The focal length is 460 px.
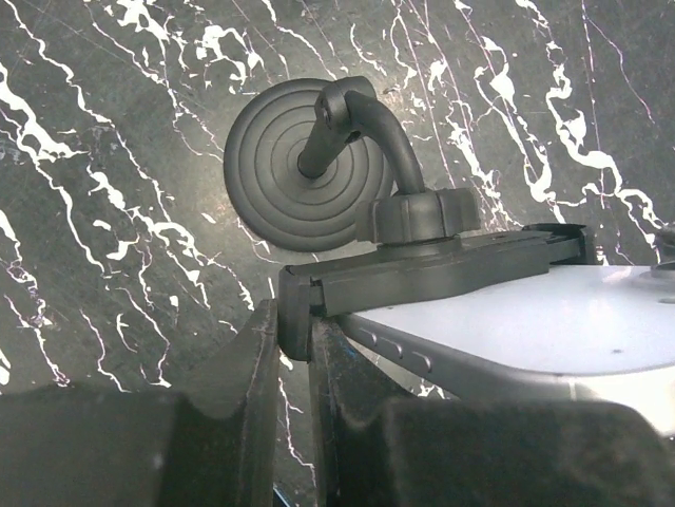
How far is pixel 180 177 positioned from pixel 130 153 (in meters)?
0.036

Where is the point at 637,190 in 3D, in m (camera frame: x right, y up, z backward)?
(0.217, 0.045, -0.348)

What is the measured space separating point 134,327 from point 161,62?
0.175 m

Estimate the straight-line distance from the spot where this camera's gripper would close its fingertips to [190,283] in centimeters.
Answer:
17.2

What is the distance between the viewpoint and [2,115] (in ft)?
0.901

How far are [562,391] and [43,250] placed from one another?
0.312m

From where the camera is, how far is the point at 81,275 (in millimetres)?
287

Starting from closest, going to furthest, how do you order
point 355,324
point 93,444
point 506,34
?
1. point 93,444
2. point 355,324
3. point 506,34

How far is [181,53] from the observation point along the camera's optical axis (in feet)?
0.956

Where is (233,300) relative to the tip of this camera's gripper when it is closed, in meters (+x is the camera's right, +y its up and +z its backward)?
(-0.056, -0.013, -0.156)

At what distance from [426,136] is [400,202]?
8.23 inches

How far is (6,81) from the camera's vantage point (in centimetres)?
27.4

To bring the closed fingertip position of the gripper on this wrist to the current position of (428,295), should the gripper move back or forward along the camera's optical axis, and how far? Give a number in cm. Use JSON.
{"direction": "back", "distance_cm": 3.0}

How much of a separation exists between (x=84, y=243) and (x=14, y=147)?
75 millimetres

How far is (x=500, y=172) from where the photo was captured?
1.084 ft

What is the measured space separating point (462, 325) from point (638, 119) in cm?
33.3

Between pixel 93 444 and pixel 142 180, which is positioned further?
pixel 142 180

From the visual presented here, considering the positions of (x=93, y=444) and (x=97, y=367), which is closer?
(x=93, y=444)

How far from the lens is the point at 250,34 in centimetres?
29.8

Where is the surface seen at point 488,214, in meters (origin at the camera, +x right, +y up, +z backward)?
(0.105, 0.027, -0.330)

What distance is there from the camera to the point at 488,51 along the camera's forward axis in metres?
0.325

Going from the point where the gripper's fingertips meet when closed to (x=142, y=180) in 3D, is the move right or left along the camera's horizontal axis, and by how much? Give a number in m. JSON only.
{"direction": "left", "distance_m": 0.113}

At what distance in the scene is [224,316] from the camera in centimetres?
30.3

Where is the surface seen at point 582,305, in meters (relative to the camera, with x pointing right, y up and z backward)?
(0.048, -0.010, -0.093)

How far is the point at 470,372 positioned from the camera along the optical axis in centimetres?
7.9

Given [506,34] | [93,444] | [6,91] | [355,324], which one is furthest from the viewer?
[506,34]
